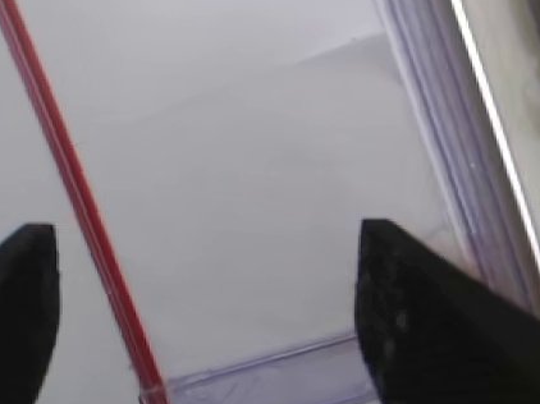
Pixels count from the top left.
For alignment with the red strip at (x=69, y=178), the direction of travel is left.
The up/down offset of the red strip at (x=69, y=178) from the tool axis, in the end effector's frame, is 6.4 centimetres down.
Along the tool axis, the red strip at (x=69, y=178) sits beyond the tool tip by 16.6 centimetres.
